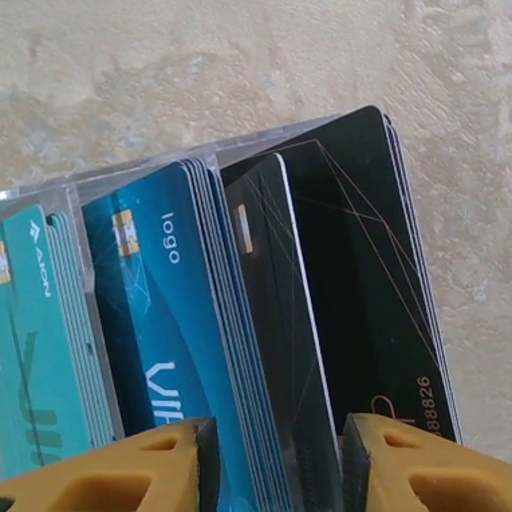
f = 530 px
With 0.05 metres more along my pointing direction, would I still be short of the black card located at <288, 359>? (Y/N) N
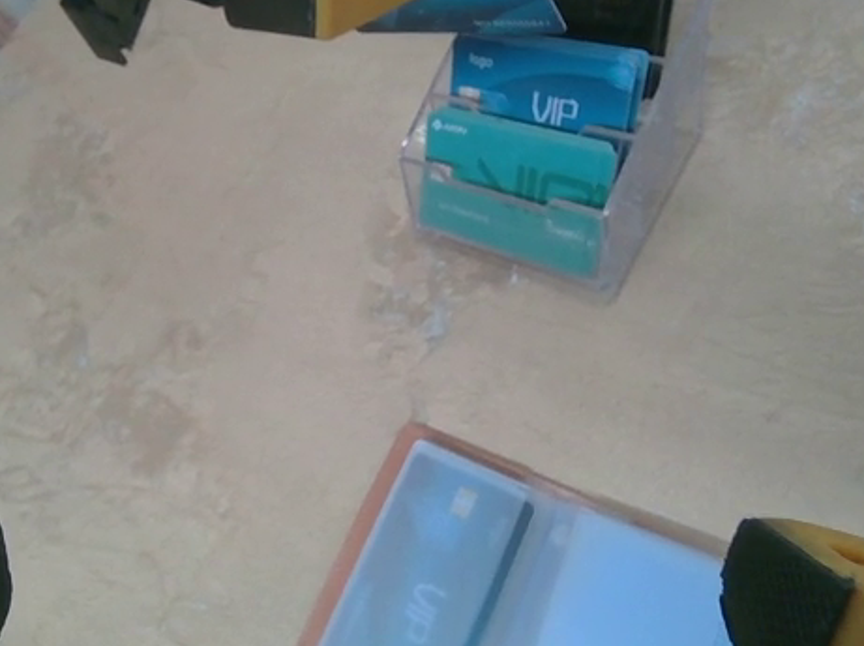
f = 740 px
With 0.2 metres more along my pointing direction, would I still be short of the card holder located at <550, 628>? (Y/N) N
